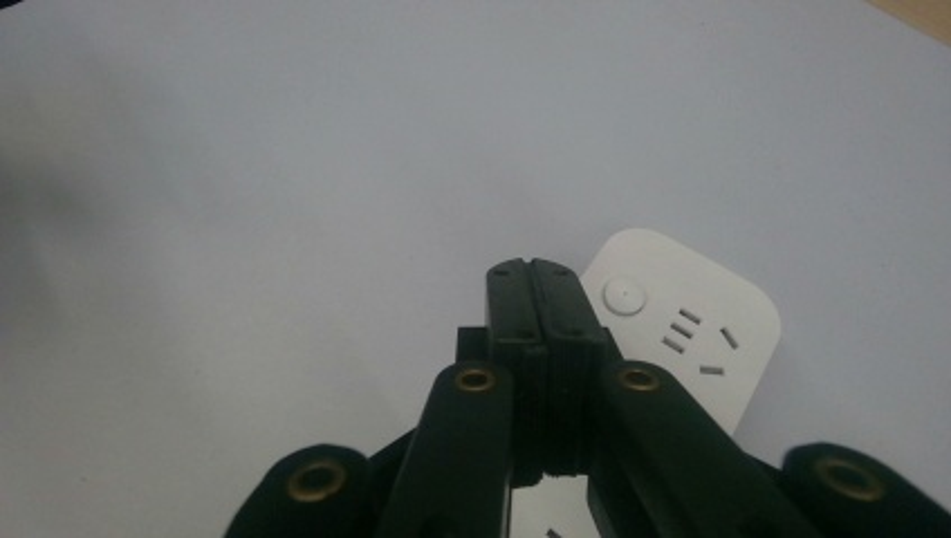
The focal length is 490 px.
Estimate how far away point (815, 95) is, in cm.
25.6
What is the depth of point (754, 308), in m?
0.170
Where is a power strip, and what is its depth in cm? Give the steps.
Location: (698, 326)
Opposite edges: (599, 254), (762, 373)
Size in the image = √((762 - 599)² + (373 - 254)²) = 202 px
Real size ≈ 6.6 cm
Depth = focal length × real size / size in the image = 490 × 6.6 / 202 = 16.0 cm
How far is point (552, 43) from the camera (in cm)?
28.1
